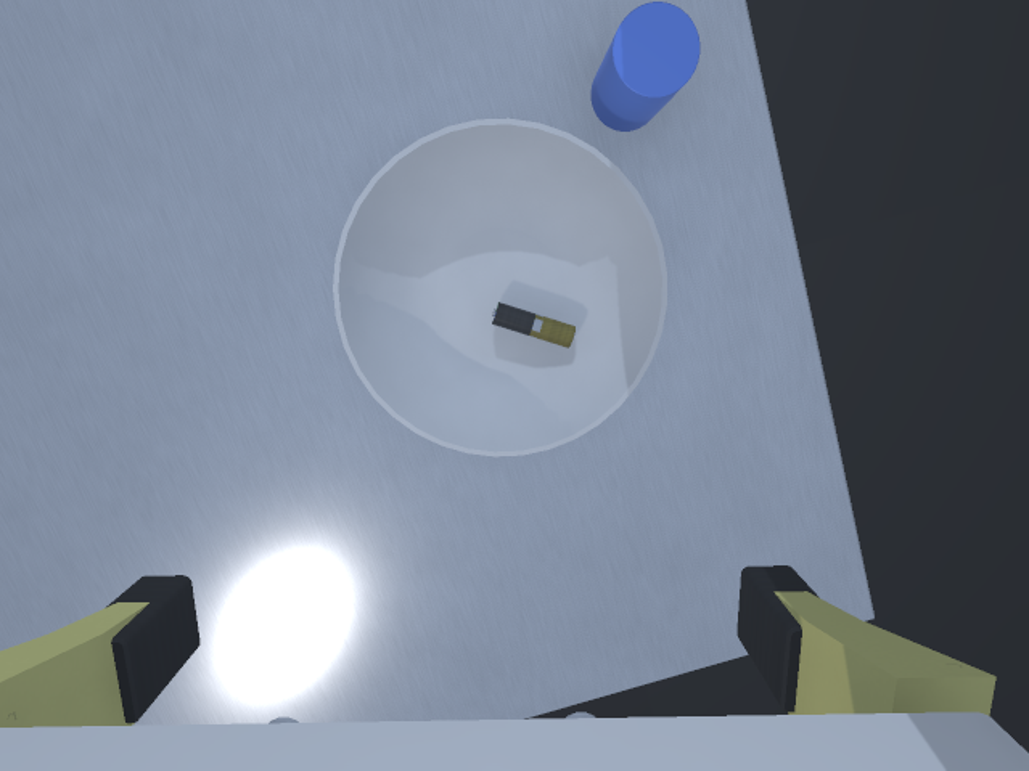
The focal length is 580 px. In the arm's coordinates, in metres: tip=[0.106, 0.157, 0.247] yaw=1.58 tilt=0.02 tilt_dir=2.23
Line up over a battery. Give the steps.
Battery: pixel (534, 325)
Spot straight below the gripper: (490, 378)
Offset right in the image ≈ 0.027 m
Offset up in the image ≈ 0.035 m
Image right, in the arm's axes = (cos(yaw), sin(yaw)) = (cos(1.58), sin(1.58)) = (-0.009, 1.000)
Image up, in the arm's axes = (-sin(yaw), cos(yaw)) = (-1.000, -0.009)
Move = offset right × image right + offset up × image up = 0.027 × (-0.009, 1.000) + 0.035 × (-1.000, -0.009) = (-0.035, 0.027) m
New position = tip + move = (0.106, 0.157) + (-0.035, 0.027) = (0.071, 0.184) m
Length of the move = √((-0.035)² + 0.027²) = 0.044 m
Lined up to begin with (within 0.02 m)? 0.044 ≥ 0.02, so no
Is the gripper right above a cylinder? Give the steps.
Cylinder: pixel (645, 66)
Spot straight below the gripper: (490, 378)
Offset right in the image ≈ 0.078 m
Offset up in the image ≈ 0.162 m
Image right, in the arm's axes = (cos(yaw), sin(yaw)) = (cos(1.58), sin(1.58)) = (-0.009, 1.000)
Image up, in the arm's axes = (-sin(yaw), cos(yaw)) = (-1.000, -0.009)
Move = offset right × image right + offset up × image up = 0.078 × (-0.009, 1.000) + 0.162 × (-1.000, -0.009) = (-0.163, 0.077) m
New position = tip + move = (0.106, 0.157) + (-0.163, 0.077) = (-0.057, 0.234) m
Length of the move = √((-0.163)² + 0.077²) = 0.180 m
Lined up (within 0.02 m)? 0.180 ≥ 0.02, so no
